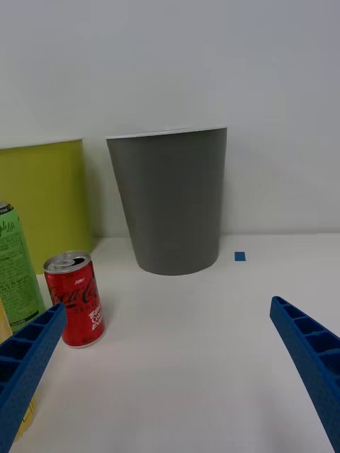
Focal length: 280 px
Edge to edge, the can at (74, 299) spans 5.1 centimetres.
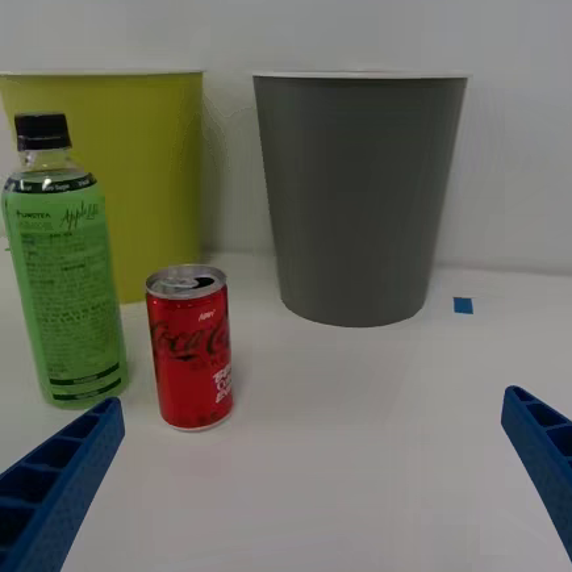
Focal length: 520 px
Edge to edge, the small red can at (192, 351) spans 5.2 centimetres.
